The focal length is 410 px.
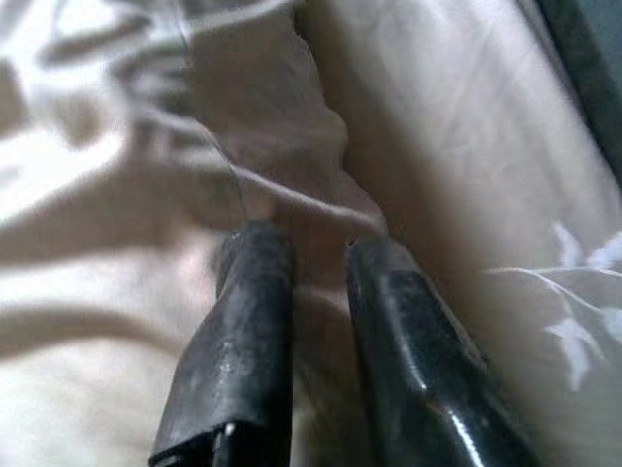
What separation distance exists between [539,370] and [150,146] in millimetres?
190

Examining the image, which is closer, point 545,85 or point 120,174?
point 120,174

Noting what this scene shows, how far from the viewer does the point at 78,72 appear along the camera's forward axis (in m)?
0.122

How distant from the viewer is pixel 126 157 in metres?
0.108

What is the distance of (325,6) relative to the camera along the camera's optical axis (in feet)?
0.893

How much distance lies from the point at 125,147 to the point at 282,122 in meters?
0.073

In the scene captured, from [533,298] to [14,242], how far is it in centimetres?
21.0

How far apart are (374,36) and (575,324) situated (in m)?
0.203

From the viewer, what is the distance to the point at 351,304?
0.082 m

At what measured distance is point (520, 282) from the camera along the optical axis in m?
0.199

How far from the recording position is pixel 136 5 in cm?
13.9

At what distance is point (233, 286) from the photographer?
0.230ft

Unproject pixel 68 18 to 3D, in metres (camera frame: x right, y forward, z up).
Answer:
(-0.081, 0.131, 0.072)

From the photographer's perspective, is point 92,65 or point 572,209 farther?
point 572,209

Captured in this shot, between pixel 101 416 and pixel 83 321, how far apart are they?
0.024m

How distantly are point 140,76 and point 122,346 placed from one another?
82 mm

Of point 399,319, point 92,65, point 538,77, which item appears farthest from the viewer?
point 538,77

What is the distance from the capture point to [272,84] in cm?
17.8

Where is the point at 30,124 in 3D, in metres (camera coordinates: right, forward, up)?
(-0.085, 0.119, 0.033)

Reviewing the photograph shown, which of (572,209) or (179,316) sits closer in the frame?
(179,316)

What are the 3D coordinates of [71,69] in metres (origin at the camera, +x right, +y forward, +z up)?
(-0.075, 0.123, 0.051)

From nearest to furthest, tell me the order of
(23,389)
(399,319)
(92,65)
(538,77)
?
(399,319) → (23,389) → (92,65) → (538,77)

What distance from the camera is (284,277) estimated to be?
72 millimetres
